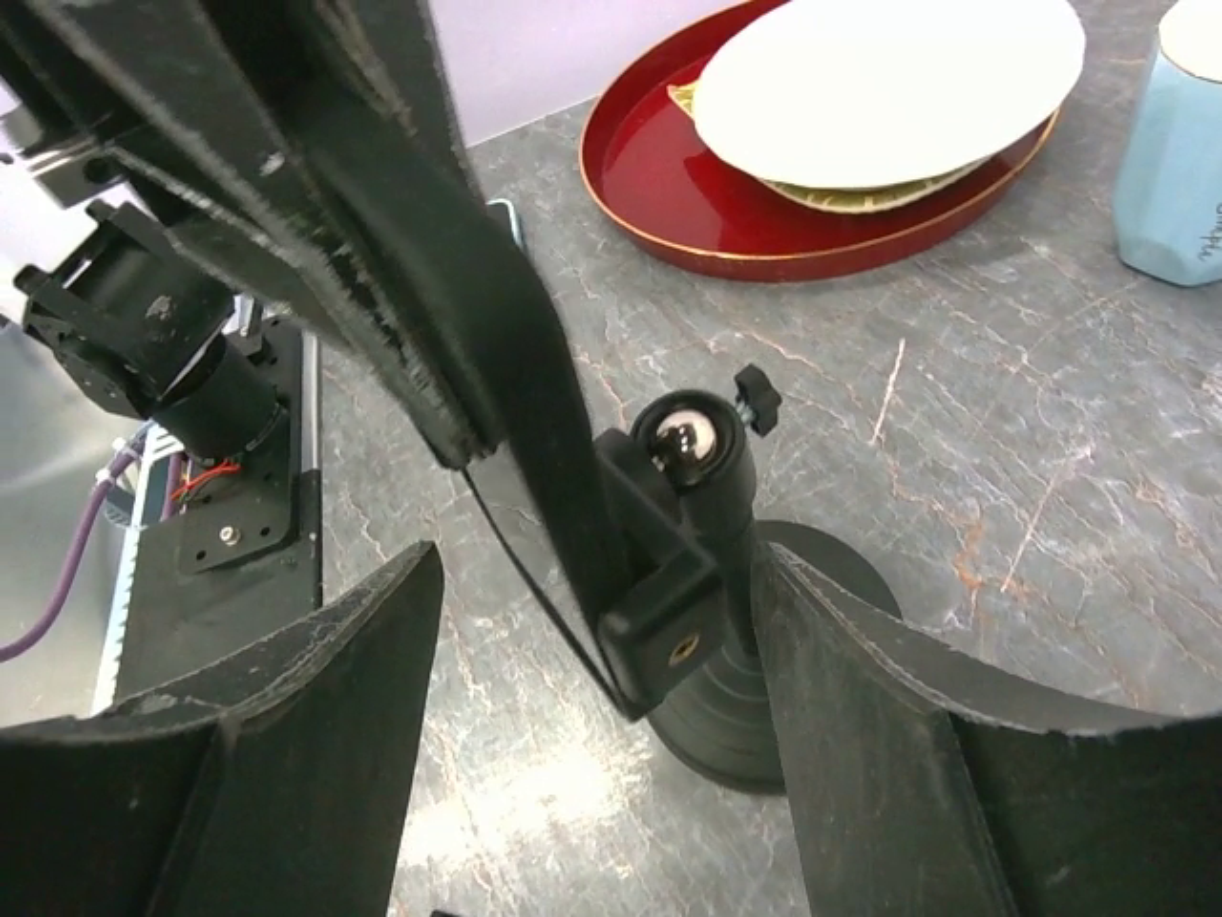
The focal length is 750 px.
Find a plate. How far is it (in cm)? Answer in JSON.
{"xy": [833, 94], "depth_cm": 46.2}
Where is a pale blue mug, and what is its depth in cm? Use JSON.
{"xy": [1169, 186], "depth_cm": 32.2}
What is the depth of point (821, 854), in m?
0.105
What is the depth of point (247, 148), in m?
0.098
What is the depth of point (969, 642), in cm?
29.7
